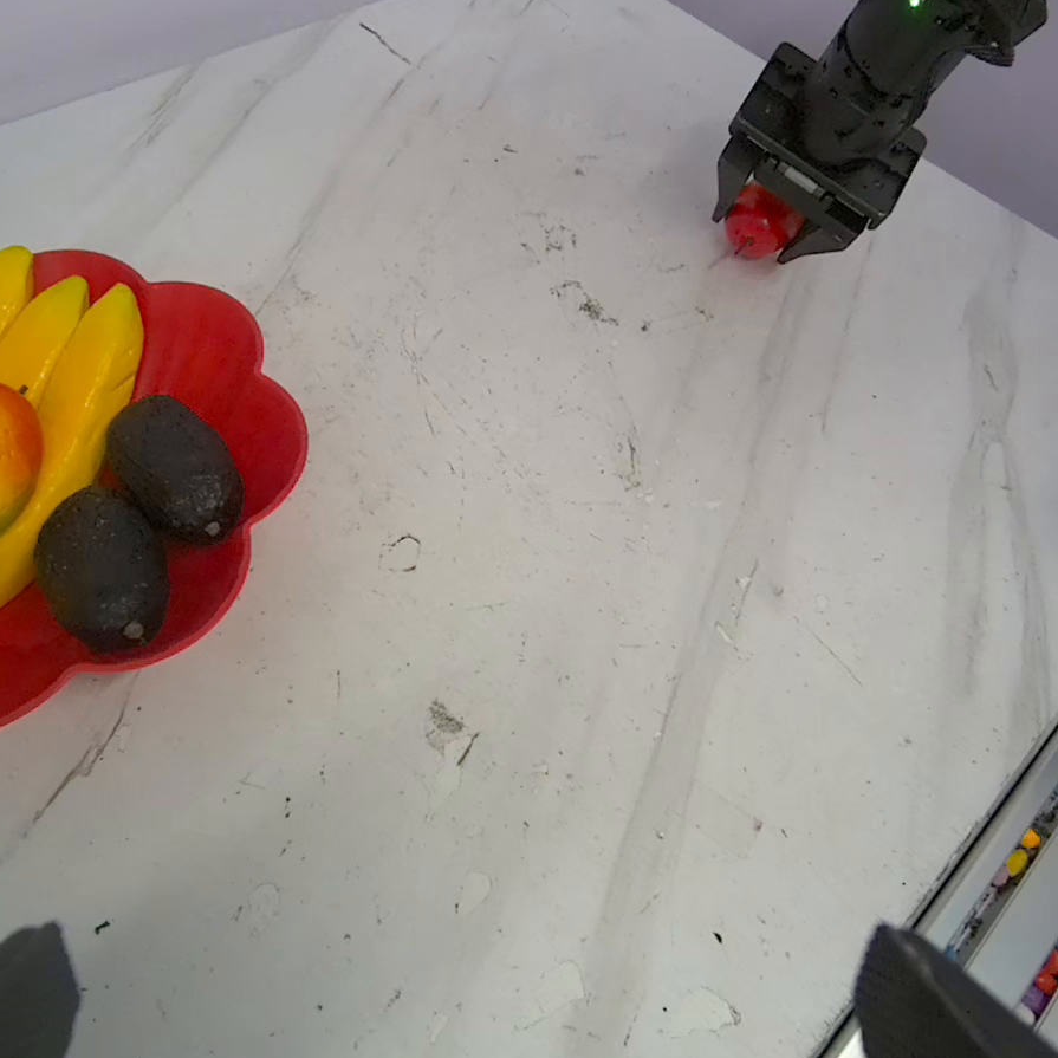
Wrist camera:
Measuring sideways from the avocado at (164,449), which edge of the frame, right or left, could a ruler reach only in the longest distance?
right
Which vertical edge of the picture, left or right, is furthest from the avocado?
right
